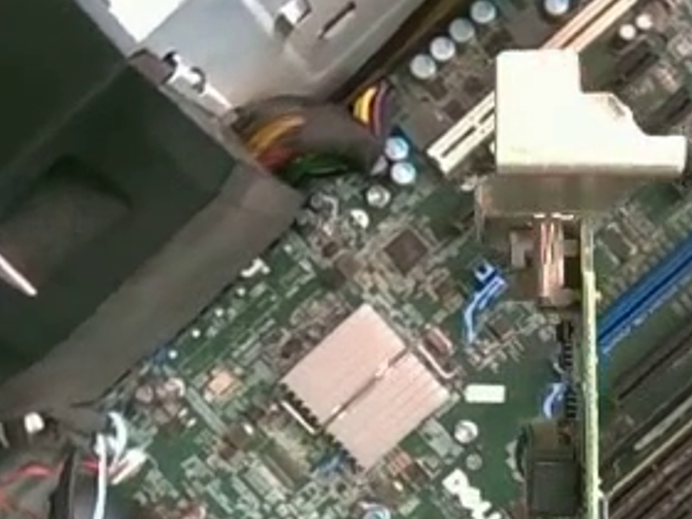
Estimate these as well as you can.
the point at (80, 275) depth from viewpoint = 9.2 inches
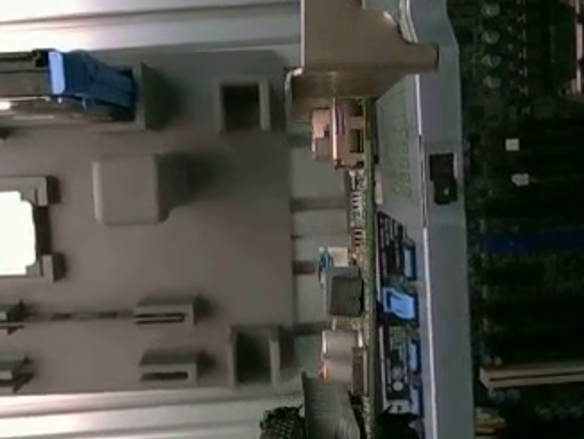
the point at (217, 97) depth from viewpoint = 15.4 inches
